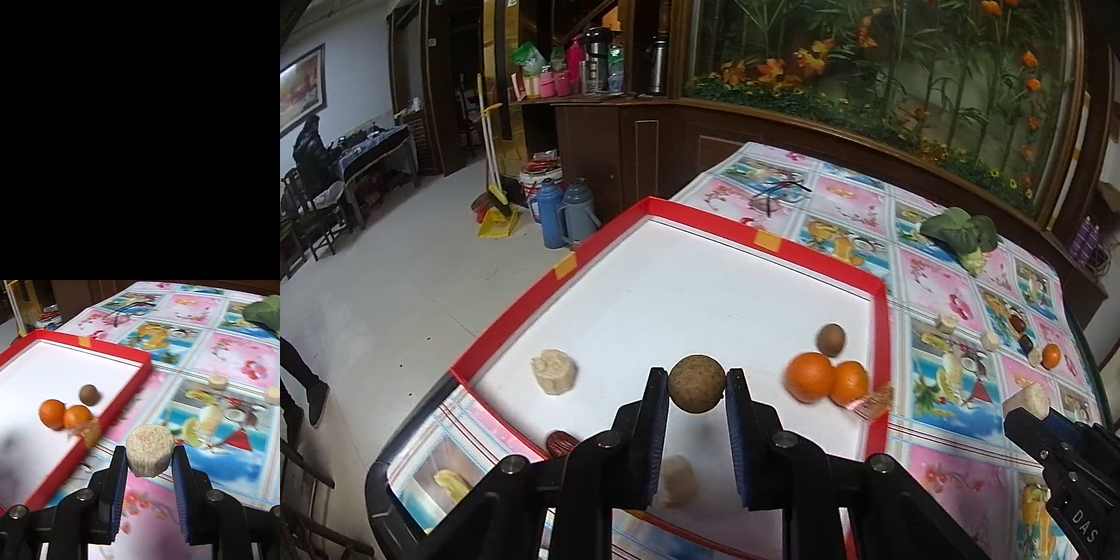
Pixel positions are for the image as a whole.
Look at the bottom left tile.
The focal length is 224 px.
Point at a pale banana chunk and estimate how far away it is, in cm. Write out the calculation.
Location: (150, 448)
Edge pixels: (150, 424), (150, 477)
Span in pixels = 477 - 424 = 53 px
True span ≈ 2.8 cm
Distance = focal length * true span / span in pixels = 224 * 2.8 / 53 = 11.8 cm
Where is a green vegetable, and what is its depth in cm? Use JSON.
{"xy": [277, 312], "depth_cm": 33.2}
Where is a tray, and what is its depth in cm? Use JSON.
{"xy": [113, 353], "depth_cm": 32.5}
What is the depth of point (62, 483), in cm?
19.3
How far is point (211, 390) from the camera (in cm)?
27.2
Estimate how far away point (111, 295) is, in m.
1.422
